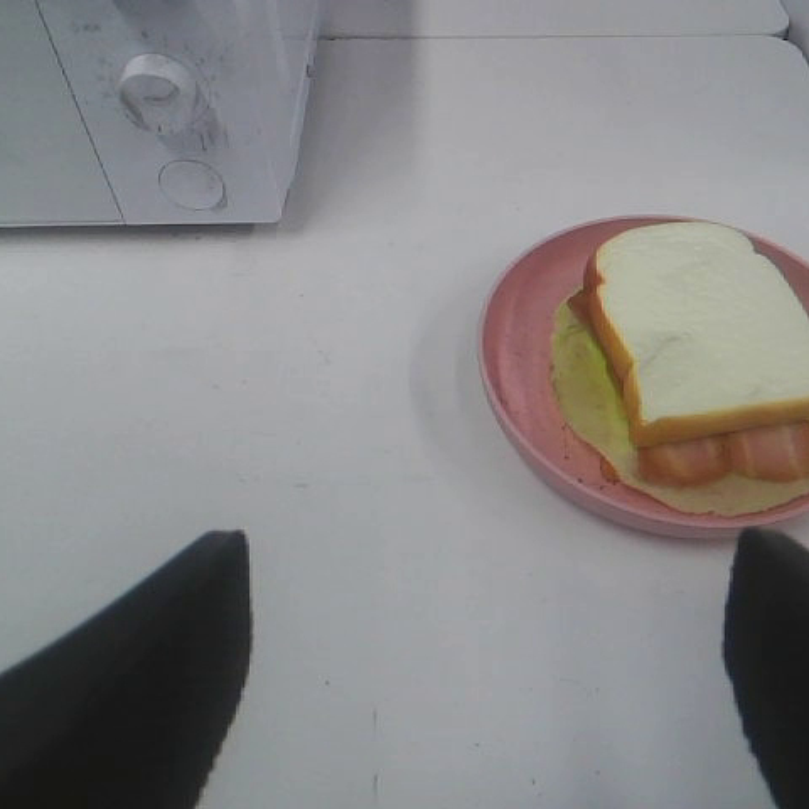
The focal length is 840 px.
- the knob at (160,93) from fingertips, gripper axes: Left by 0.157 m, then up by 0.052 m, then forward by 0.345 m.
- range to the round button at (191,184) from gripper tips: 0.425 m.
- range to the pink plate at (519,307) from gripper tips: 0.358 m.
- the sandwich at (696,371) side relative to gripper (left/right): Right.
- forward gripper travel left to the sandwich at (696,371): 0.269 m.
